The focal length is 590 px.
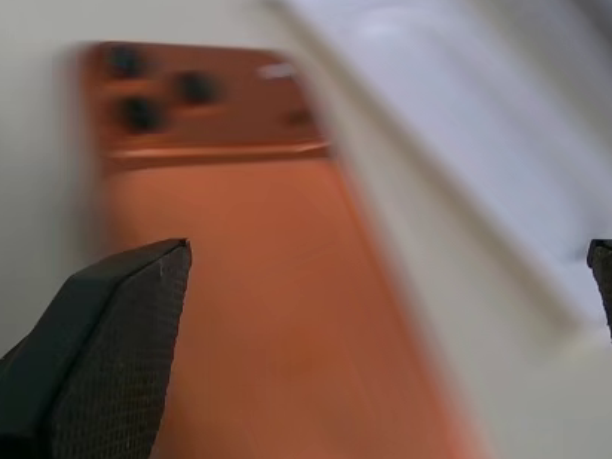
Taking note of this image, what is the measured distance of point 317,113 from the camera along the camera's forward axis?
0.187 meters

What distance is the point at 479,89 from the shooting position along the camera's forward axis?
242 millimetres

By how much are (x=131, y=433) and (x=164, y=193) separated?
83 mm

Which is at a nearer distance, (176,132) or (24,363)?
(24,363)

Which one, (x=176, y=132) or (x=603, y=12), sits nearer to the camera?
(x=176, y=132)

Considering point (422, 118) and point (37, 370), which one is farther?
point (422, 118)

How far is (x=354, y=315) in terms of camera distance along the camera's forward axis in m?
0.152

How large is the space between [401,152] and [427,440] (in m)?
0.101

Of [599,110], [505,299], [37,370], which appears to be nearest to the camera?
[37,370]

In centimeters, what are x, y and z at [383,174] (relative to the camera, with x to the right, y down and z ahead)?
(2.6, -1.9, 19.5)

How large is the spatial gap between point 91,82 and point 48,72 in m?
0.014

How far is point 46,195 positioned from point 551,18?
27.7 cm

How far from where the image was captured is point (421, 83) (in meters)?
0.229

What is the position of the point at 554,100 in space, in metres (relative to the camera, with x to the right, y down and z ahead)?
(0.116, -0.060, 0.263)

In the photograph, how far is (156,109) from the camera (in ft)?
0.529

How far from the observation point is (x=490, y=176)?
0.707 feet

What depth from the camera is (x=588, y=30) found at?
0.317m

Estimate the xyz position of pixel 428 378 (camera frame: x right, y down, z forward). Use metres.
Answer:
(0.032, 0.038, 0.150)

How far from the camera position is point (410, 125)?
0.213 meters

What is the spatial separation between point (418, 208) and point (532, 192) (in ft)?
0.188

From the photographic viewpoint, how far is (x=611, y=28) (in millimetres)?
330

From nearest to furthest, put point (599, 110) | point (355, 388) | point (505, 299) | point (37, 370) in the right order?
1. point (37, 370)
2. point (355, 388)
3. point (505, 299)
4. point (599, 110)

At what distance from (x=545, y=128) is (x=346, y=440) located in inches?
6.92
